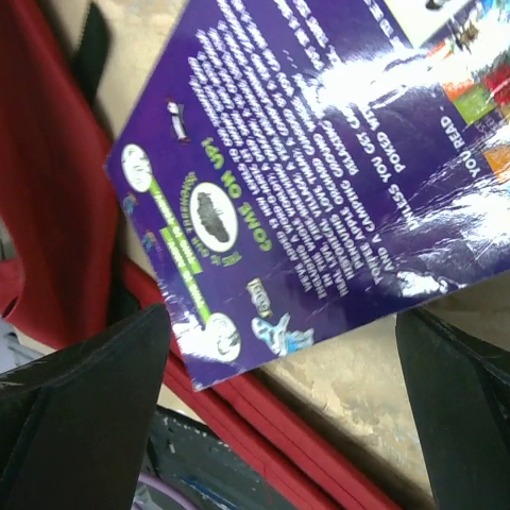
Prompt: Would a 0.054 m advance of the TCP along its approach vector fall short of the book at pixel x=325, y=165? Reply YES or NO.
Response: NO.

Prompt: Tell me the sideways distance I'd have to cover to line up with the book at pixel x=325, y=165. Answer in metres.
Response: right by 0.014

